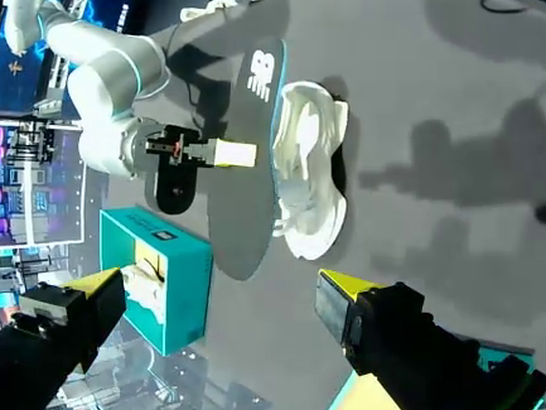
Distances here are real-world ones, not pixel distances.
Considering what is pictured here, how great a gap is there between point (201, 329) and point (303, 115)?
23.54 inches

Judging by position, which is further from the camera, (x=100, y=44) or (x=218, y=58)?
(x=218, y=58)

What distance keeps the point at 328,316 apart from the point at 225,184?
21.0 centimetres

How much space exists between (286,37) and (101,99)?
1.255ft

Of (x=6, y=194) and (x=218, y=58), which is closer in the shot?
(x=218, y=58)

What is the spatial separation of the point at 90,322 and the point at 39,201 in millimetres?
6063

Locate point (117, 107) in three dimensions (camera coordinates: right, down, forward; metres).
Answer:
(-0.240, -0.150, 0.346)

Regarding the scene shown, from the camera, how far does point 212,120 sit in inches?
23.71

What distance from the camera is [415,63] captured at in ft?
1.171

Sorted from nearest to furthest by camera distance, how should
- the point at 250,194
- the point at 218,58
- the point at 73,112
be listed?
the point at 250,194, the point at 218,58, the point at 73,112

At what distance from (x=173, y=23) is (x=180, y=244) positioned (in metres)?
2.048

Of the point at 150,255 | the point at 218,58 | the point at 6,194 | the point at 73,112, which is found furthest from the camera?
the point at 6,194

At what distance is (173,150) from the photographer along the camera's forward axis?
28.8 cm

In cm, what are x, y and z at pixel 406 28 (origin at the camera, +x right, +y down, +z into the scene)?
(25.0, -29.4, 35.0)

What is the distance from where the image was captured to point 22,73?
1.279 metres

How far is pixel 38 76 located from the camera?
142.3 centimetres

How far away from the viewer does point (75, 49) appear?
34.5 cm

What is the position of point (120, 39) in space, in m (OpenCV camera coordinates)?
(-0.261, -0.290, 0.347)

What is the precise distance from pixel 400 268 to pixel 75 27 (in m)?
0.769

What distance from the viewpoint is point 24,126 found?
3.505 metres

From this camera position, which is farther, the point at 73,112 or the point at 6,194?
the point at 6,194

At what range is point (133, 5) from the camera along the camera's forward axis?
1.776 meters

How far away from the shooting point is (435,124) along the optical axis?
356 mm
